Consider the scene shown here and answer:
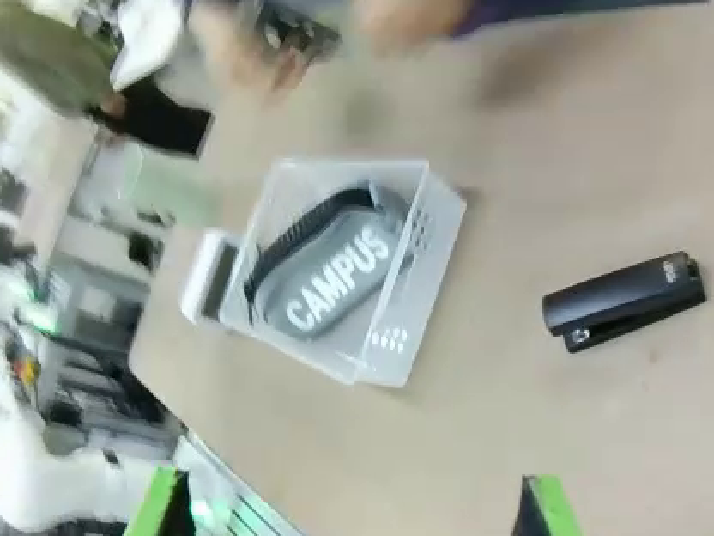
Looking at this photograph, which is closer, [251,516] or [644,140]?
[644,140]

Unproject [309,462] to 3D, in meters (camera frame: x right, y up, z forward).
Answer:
(-0.055, -0.235, 0.729)

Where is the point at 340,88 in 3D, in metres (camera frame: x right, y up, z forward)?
(-0.022, 0.278, 0.944)

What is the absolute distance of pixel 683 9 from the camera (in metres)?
0.46

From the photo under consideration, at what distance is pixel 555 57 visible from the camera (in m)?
0.58

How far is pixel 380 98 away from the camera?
0.84m

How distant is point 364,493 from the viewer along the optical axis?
640mm

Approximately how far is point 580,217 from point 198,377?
0.70 metres

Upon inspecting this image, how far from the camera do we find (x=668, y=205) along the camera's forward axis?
0.44 meters

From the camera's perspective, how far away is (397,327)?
1.895ft

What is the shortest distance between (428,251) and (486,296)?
69mm

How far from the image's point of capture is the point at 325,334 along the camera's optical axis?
686 millimetres

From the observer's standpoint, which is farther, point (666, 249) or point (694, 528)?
point (666, 249)

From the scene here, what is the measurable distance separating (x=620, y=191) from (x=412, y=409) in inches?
11.63

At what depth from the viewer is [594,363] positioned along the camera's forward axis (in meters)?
0.47

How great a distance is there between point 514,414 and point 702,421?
17.5 cm

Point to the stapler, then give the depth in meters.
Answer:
[620, 303], 0.397 meters

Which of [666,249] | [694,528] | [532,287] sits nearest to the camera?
[694,528]
